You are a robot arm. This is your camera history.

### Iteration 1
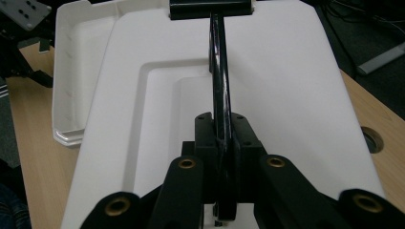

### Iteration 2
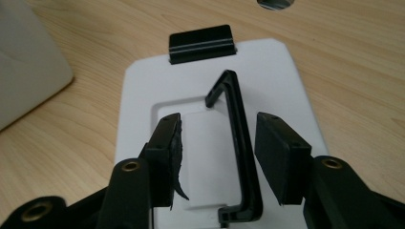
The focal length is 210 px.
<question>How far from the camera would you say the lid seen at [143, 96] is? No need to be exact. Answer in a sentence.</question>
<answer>From where the picture was taken, the lid seen at [143, 96] is about 203 mm away.</answer>
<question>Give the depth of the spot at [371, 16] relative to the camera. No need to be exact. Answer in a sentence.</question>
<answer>The spot at [371, 16] sits 238 mm from the camera.</answer>
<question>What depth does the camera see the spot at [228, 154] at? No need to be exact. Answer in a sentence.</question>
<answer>Relative to the camera, the spot at [228, 154] sits at a depth of 176 mm.</answer>
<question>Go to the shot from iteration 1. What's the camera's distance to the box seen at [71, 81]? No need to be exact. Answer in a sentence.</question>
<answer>Looking through the camera, the box seen at [71, 81] is about 321 mm away.</answer>
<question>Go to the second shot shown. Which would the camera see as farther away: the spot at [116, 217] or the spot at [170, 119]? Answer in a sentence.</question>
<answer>Measured from the camera, the farther of the spot at [116, 217] and the spot at [170, 119] is the spot at [170, 119].</answer>
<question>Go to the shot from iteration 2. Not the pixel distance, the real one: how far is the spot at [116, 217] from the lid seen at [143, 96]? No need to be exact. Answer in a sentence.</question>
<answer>In the real scene, the spot at [116, 217] and the lid seen at [143, 96] are separated by 164 mm, point to point.</answer>
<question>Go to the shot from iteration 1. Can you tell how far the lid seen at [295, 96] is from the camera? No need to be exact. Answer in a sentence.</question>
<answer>Measured from the camera, the lid seen at [295, 96] is 186 mm away.</answer>
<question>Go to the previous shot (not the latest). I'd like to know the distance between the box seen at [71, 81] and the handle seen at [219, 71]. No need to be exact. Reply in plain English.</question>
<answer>Straight-line distance, the box seen at [71, 81] to the handle seen at [219, 71]: 309 mm.</answer>
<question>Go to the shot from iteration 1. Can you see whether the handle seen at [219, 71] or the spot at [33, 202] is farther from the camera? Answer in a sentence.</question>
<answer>When the handle seen at [219, 71] and the spot at [33, 202] are compared by camera distance, the farther is the spot at [33, 202].</answer>
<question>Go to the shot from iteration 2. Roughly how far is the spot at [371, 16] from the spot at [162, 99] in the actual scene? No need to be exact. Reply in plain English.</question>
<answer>Straight-line distance, the spot at [371, 16] to the spot at [162, 99]: 257 mm.</answer>
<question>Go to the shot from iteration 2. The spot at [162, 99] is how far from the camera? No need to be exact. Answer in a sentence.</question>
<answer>Seen from the camera, the spot at [162, 99] lies at a depth of 199 mm.</answer>
